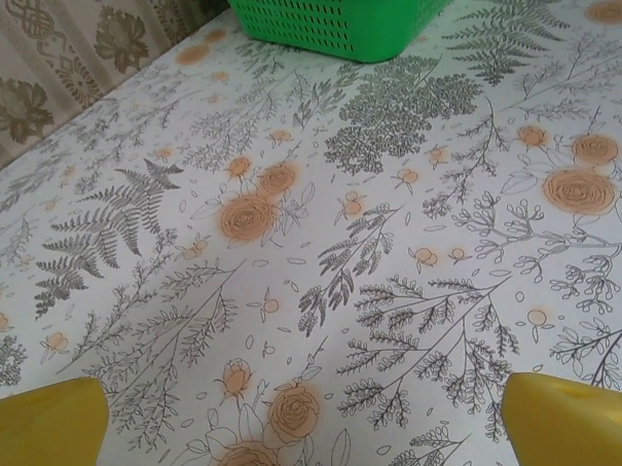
Is the leaf-printed desk covering at (303,257) within 9 centimetres of the gripper's fingertips, taking the shortest straight path? Return a boolean.
False
In camera terms, the target is the basket at (369,31): what left/right, up/down and forward/back move should the leaf-printed desk covering at (303,257) make to get there? (Unit: cm) Positive means left and down and forward.
[-5.7, -18.9, +7.2]
